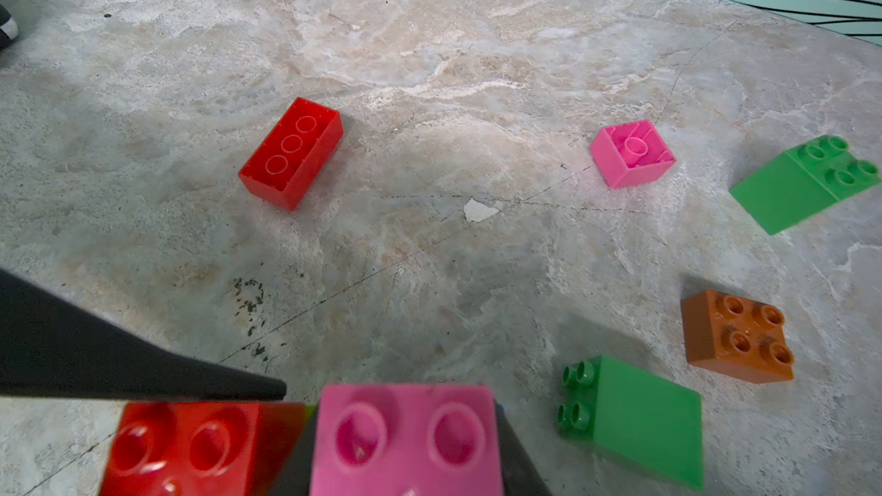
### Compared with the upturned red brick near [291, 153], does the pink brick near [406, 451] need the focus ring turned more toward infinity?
no

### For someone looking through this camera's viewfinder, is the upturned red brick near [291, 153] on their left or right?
left

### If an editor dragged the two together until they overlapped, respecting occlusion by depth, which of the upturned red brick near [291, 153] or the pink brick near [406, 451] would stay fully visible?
the pink brick

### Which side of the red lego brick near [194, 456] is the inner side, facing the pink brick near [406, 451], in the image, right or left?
right

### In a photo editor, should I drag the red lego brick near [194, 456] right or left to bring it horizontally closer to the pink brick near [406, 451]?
right

